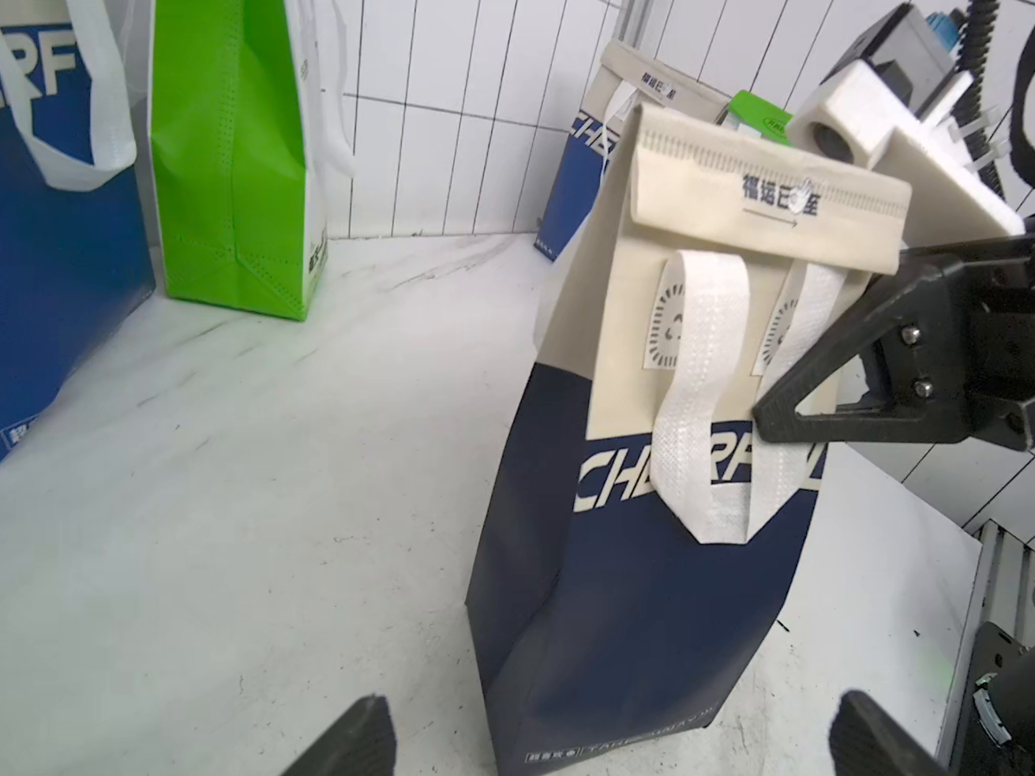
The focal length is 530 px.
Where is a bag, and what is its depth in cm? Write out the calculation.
Pixel: (650, 511)
Endpoints: (563, 765), (772, 143)
Span in the image = √((772 - 563)² + (765 - 143)²) = 656 px
True span ≈ 25.1 cm
Distance = focal length × true span / span in the image = 530 × 25.1 / 656 = 20.3 cm
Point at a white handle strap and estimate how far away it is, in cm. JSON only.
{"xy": [724, 511], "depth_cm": 20.3}
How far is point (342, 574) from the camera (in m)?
0.302
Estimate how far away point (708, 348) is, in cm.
16.5
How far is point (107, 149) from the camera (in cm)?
30.9
